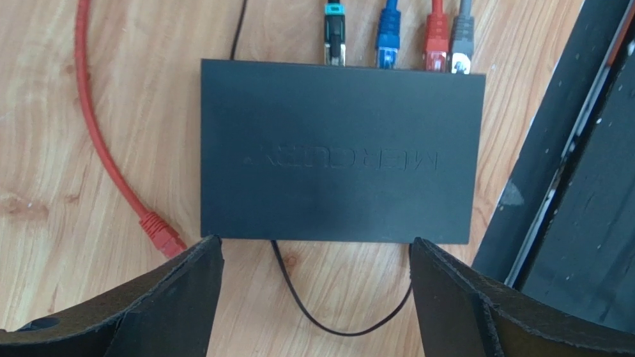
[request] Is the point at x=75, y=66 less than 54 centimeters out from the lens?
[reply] yes
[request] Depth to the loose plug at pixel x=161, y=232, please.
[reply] The camera is separated from the loose plug at pixel x=161, y=232 by 25.0 centimeters.
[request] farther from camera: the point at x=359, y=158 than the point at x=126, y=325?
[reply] yes
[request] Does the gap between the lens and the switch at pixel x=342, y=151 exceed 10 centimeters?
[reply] yes
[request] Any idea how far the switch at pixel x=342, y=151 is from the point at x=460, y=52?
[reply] The direct distance between the switch at pixel x=342, y=151 and the point at x=460, y=52 works out to 9.2 centimeters.
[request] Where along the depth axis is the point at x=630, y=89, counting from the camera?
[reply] The point at x=630, y=89 has a depth from the camera of 26.6 centimeters.
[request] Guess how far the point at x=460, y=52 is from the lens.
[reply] The z-distance from the camera to the point at x=460, y=52 is 24.6 centimeters.
